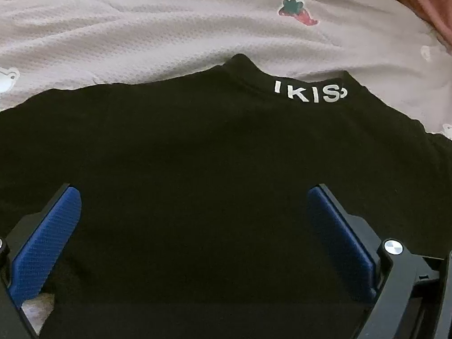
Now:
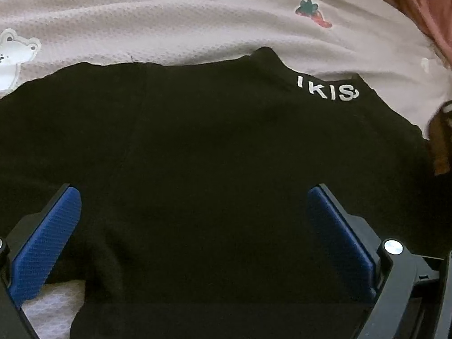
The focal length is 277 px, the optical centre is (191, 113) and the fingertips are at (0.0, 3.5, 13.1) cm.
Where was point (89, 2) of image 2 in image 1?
[63, 27]
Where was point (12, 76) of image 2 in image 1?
out of view
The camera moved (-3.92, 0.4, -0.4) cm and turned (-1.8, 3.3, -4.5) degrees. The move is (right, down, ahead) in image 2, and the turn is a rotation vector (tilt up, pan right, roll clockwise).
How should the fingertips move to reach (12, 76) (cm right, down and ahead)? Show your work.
Same point in image 1: out of view, so can't triangulate
Estimated depth ~ 19.7 cm
Right of the camera ~ -15.1 cm
Down from the camera ~ -3.1 cm
From the fingertips = (right, down, depth) - fingertips = (-15.1, -3.1, 19.7) - (0.0, 3.5, 13.1) = (-15.1, -6.6, 6.6) cm
Would the fingertips close on that exact spot? no
